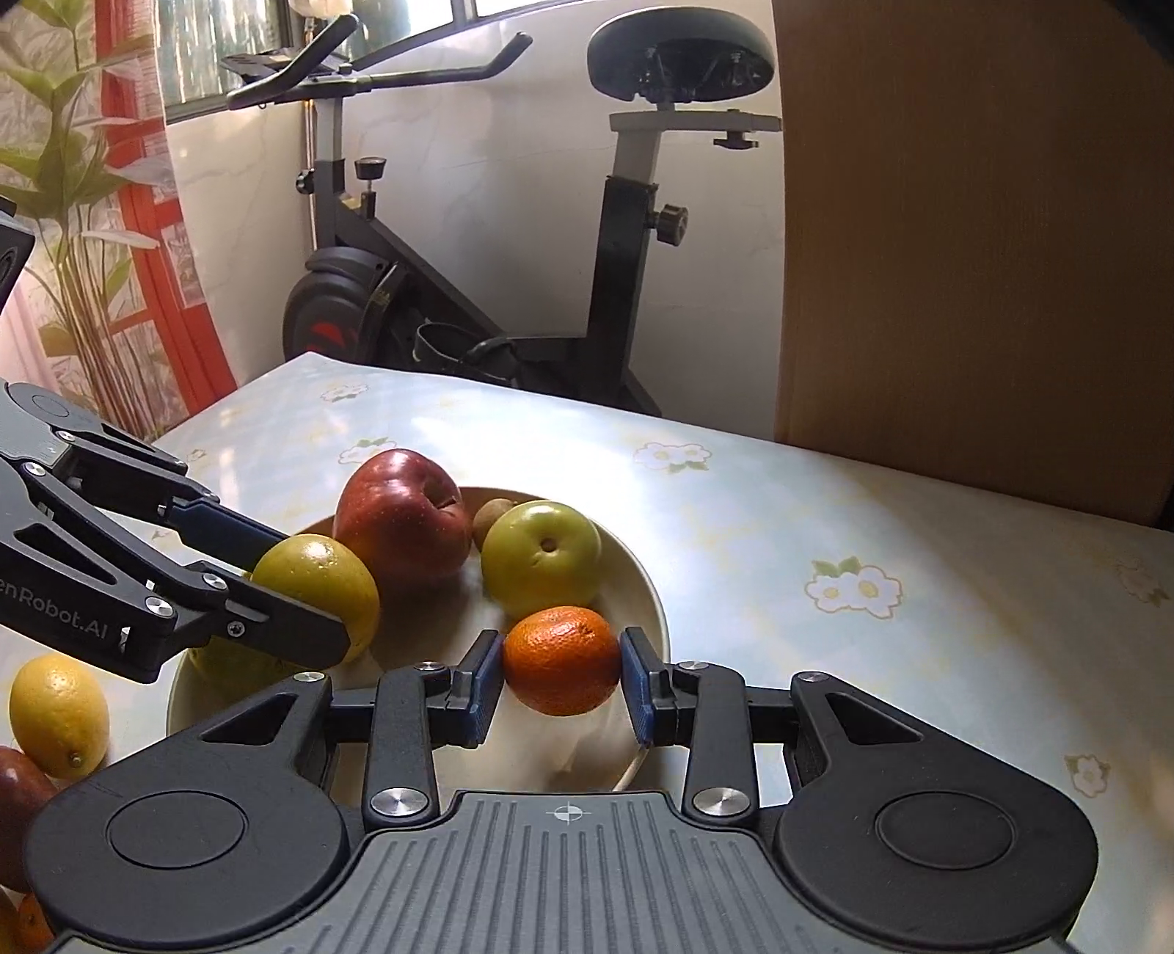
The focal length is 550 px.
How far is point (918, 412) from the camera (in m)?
0.285
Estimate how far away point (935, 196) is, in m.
0.209
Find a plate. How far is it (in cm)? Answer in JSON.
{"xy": [532, 750], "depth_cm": 17.2}
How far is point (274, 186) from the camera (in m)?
1.018
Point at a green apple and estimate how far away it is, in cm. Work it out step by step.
Position in the image: (540, 555)
Edge pixels: (481, 568), (601, 545)
Span in pixels = sqrt((601 - 481)^2 + (568 - 545)^2) = 122 px
True span: about 4.6 cm
Depth = focal length * true span / span in pixels = 550 * 4.6 / 122 = 20.7 cm
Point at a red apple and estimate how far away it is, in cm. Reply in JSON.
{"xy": [401, 514], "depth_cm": 20.1}
